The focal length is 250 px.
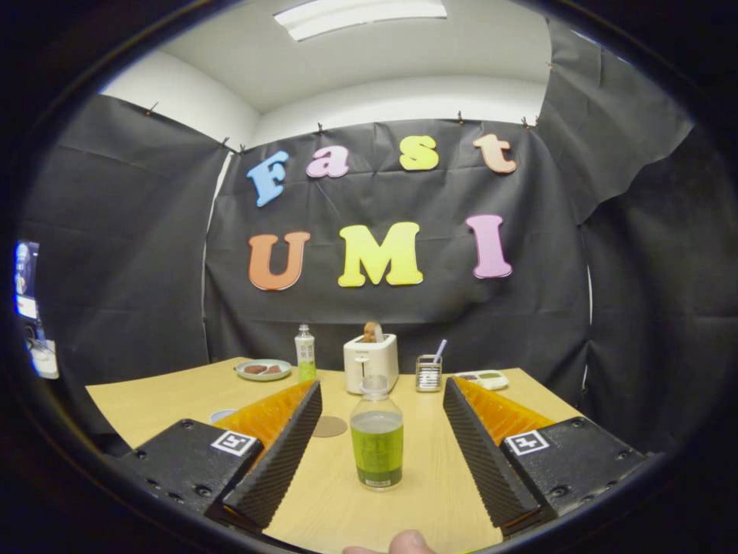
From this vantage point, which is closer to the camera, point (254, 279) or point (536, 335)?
point (536, 335)

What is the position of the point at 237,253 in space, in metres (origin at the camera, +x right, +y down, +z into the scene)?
(-0.659, -0.137, 1.113)

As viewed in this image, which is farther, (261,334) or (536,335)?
(261,334)

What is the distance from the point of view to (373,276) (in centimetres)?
95.6

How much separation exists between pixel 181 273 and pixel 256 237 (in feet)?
1.536

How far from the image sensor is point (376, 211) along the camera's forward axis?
1016mm

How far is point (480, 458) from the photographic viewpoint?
0.064 meters

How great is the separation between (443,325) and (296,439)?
833mm

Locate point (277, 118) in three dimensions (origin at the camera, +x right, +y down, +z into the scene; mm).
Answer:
(-827, -1574, 1589)

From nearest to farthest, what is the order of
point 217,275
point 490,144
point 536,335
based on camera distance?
point 536,335 → point 490,144 → point 217,275

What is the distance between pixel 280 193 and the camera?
1.143 meters

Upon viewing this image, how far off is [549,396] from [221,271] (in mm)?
1417

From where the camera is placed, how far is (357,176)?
3.491 feet

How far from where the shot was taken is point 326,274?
0.995 metres

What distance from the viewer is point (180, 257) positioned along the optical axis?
0.996 metres

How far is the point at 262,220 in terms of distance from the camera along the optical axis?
113.3 centimetres

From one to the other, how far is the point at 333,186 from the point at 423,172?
42.1cm

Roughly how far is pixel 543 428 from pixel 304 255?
41.40 inches

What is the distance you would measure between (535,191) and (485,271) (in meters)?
0.492

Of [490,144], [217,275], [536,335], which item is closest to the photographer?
[536,335]

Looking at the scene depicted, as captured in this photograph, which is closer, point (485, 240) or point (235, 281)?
point (485, 240)

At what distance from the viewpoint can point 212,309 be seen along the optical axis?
1.078m

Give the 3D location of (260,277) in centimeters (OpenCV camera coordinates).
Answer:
(-49.8, 0.0, 105.7)
